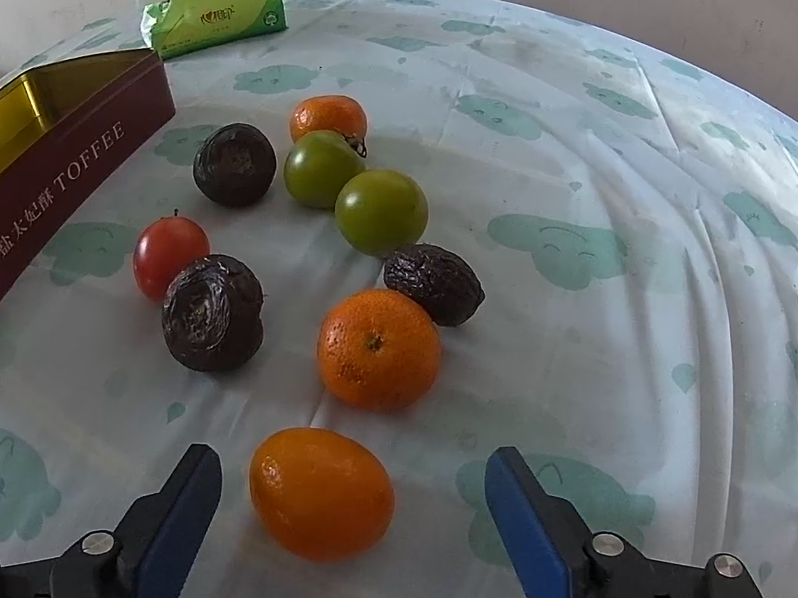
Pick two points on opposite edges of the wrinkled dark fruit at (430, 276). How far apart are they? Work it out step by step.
Actual size: about 3.3 cm
Edge pixels: (395, 251), (475, 310)
Size in the image = sqrt((475 - 395)^2 + (310 - 251)^2) = 99 px
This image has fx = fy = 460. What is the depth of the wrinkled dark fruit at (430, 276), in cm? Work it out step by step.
Distance from the camera = focal length * actual size / size in the image = 460 * 3.3 / 99 = 15.3 cm
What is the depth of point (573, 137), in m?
0.246
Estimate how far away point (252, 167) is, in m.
0.199
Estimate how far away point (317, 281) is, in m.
0.180
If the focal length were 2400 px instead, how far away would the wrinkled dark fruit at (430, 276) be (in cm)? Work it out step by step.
Distance from the camera = focal length * actual size / size in the image = 2400 * 3.3 / 99 = 80.0 cm
